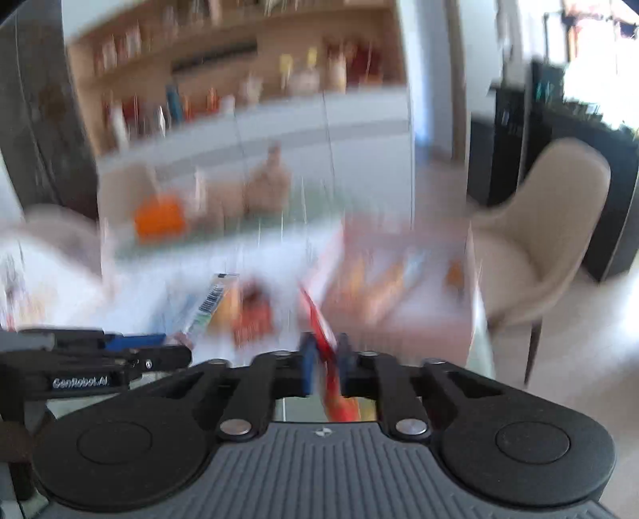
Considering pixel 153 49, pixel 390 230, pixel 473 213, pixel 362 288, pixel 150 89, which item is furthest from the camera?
pixel 473 213

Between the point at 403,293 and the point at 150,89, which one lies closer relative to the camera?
the point at 403,293

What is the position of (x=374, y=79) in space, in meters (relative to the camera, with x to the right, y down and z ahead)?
(0.277, -1.004, 1.334)

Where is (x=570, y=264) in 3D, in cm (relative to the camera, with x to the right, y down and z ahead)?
(67.9, -1.3, 60.6)

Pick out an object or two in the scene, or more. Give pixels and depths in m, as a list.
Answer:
- white table [279, 247]: 0.538 m
- beige chair [551, 224]: 0.722 m

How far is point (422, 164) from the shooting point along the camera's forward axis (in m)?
2.884

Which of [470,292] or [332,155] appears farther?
[332,155]

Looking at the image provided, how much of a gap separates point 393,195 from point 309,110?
0.613m

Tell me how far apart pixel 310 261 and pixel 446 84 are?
2.914 metres

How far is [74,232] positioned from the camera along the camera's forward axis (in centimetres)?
55.0

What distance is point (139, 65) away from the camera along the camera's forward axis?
3.680 feet

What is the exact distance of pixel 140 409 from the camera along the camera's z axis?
0.054 m

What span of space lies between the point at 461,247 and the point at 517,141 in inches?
76.47

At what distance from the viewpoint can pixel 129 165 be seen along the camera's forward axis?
3.989 ft

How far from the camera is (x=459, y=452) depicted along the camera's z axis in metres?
0.045

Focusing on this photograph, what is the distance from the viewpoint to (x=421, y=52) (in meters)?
2.206

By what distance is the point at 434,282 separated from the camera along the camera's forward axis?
400mm

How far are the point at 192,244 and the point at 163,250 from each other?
73mm
